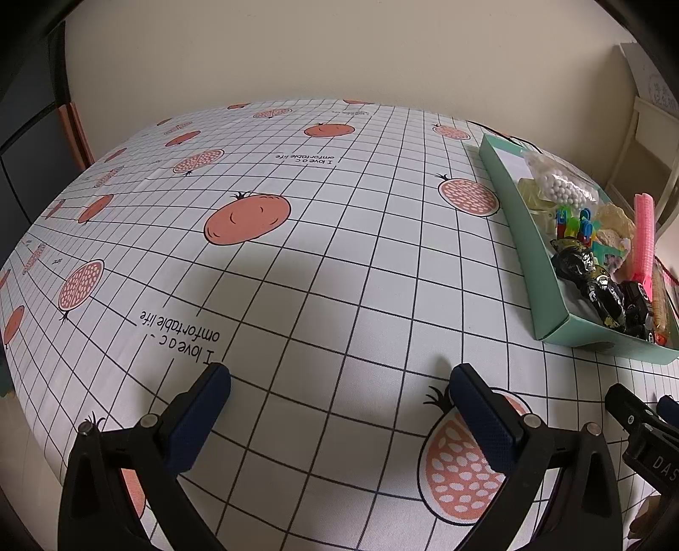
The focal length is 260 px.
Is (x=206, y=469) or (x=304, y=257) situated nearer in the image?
(x=206, y=469)

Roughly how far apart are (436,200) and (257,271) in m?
0.16

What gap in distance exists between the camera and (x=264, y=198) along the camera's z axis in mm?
204

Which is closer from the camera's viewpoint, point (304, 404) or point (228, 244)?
point (304, 404)

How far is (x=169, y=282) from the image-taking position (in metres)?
0.15

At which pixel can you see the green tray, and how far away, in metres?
[526, 237], 0.151 metres

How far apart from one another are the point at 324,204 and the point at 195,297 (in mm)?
117

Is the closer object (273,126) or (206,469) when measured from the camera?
(206,469)

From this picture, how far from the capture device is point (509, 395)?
0.342 ft

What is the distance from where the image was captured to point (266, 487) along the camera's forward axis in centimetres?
8.3

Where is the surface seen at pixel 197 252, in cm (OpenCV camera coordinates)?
(-10.1, -2.8, 16.6)

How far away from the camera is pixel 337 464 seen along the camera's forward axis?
91mm

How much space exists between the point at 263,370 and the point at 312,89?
60.7cm

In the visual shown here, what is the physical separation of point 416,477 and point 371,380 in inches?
1.97

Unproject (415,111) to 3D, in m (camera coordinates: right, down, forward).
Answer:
(0.150, -0.349, 0.400)

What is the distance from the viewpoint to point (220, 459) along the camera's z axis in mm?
89

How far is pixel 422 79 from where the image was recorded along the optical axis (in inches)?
15.08

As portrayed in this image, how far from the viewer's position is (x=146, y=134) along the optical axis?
47.3cm

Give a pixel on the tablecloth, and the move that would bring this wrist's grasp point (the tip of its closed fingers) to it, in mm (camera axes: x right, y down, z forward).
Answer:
(322, 254), offset (-10, -58, 32)
